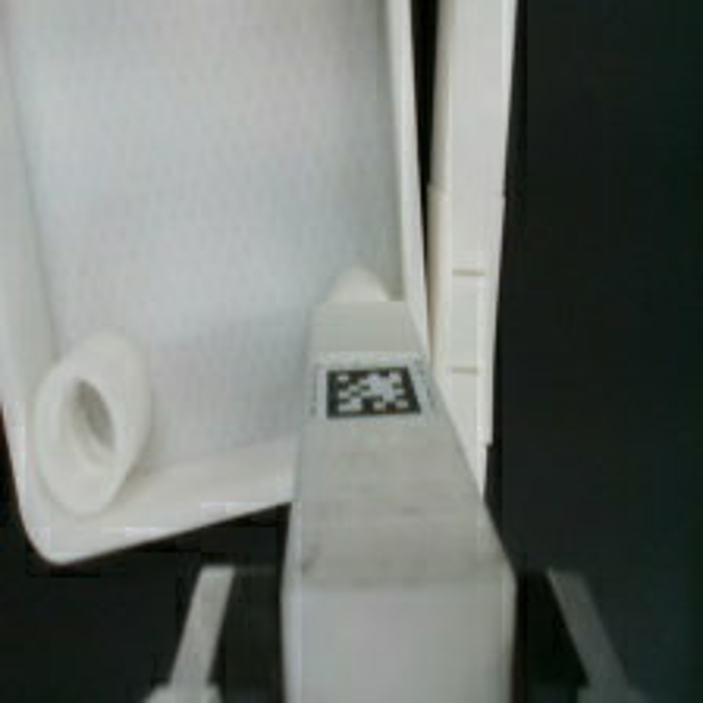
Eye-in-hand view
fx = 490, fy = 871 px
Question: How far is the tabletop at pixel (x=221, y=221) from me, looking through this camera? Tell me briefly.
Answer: Estimated at 19.6 centimetres.

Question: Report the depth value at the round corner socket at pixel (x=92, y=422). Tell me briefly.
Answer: The depth is 20.6 centimetres.

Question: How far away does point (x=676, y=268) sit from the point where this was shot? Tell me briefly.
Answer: 20.4 centimetres, roughly.

